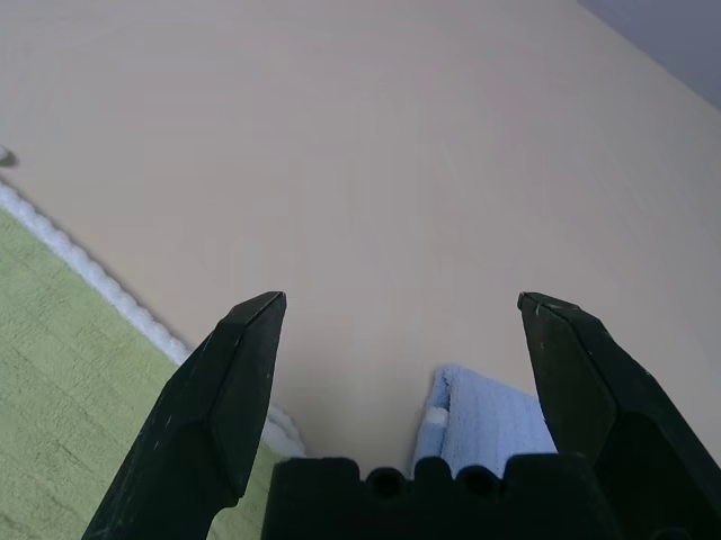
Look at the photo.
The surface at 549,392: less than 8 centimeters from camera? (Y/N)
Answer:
N
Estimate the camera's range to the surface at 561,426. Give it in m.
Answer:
Depth: 0.096 meters.
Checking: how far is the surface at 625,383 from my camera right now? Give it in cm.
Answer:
I'd say 8.0 centimeters.
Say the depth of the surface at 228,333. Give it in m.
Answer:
I'd estimate 0.094 meters.
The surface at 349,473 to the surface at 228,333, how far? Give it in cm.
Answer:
4.2 centimeters
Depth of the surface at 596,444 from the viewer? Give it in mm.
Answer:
Its depth is about 81 millimeters.
